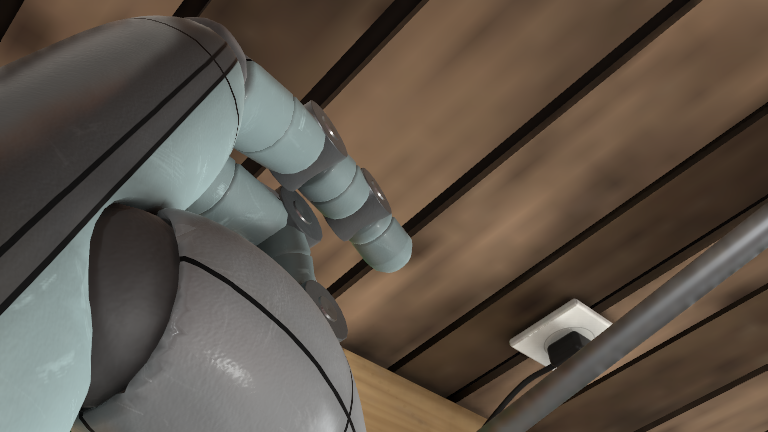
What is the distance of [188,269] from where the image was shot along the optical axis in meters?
0.088

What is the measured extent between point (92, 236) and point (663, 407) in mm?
838

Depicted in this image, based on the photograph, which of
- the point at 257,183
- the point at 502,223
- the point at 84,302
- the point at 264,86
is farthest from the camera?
the point at 502,223

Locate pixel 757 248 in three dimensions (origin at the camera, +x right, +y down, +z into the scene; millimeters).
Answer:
(127, 11, 240)

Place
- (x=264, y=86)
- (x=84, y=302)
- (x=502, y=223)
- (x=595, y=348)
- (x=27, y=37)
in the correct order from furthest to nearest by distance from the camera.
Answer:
(x=502, y=223)
(x=27, y=37)
(x=595, y=348)
(x=264, y=86)
(x=84, y=302)

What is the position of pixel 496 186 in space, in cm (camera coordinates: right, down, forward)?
(9.2, -2.4, 57.5)

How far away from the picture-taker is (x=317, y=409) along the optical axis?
0.320 feet

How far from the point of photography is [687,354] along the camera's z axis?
0.743 metres

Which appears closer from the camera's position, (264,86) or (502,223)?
(264,86)

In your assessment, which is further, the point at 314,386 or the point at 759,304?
the point at 759,304

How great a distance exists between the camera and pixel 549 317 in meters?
0.675

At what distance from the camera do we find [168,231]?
0.302ft

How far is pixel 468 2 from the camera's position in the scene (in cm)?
46.6

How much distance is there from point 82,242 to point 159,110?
3.0cm

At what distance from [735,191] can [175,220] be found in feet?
1.940

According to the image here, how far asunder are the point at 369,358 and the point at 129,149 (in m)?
0.649

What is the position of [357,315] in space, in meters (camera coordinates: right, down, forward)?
(-0.025, 0.096, 0.677)

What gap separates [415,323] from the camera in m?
0.689

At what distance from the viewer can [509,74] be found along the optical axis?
50.4 cm

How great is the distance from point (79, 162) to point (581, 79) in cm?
48.1

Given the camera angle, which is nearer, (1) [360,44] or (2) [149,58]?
(2) [149,58]

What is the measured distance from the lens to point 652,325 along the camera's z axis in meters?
0.256
